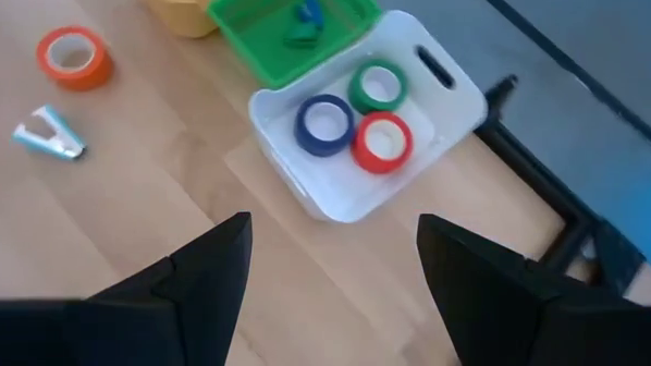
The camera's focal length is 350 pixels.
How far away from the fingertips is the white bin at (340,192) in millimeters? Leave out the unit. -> 262
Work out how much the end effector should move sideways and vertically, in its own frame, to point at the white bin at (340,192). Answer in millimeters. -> 25 right / 97 down
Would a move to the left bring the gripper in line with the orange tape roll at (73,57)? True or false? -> true
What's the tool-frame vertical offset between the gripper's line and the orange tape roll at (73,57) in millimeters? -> 36 up
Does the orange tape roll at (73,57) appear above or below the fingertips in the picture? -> above
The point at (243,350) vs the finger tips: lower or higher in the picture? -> lower
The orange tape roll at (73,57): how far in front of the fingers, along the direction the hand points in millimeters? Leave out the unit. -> 292
